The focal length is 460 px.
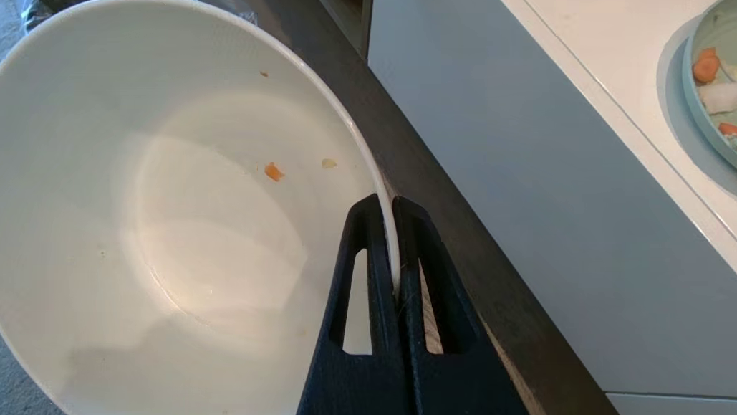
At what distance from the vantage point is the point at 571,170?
446mm

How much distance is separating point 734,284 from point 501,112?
0.26m

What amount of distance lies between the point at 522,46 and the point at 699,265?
231 mm

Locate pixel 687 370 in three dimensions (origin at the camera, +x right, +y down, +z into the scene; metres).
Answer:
(0.294, 0.151, 0.430)

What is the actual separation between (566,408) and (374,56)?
0.61m

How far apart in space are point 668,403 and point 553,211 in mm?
229

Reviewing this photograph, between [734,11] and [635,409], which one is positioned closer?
[734,11]

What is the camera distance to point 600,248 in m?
0.46

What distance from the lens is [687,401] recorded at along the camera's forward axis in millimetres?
448

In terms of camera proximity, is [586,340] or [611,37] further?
[586,340]

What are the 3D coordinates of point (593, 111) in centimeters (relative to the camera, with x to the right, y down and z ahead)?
(18.3, -7.8, 38.8)

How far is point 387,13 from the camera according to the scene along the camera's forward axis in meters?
0.61

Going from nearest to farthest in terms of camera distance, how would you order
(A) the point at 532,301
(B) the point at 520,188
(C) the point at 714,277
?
(C) the point at 714,277, (B) the point at 520,188, (A) the point at 532,301

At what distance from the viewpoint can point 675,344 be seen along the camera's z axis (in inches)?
16.85

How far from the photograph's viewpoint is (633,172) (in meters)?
0.38

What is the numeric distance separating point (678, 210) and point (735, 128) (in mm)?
84

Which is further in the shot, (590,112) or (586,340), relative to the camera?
(586,340)

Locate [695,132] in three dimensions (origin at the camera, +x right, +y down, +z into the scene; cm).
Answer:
(26.0, -6.0, 37.9)

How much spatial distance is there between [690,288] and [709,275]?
0.03m

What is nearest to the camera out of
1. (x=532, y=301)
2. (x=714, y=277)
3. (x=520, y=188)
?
(x=714, y=277)

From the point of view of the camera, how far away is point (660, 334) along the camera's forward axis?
440 mm

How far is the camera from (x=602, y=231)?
1.464 ft

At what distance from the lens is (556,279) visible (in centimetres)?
56.6
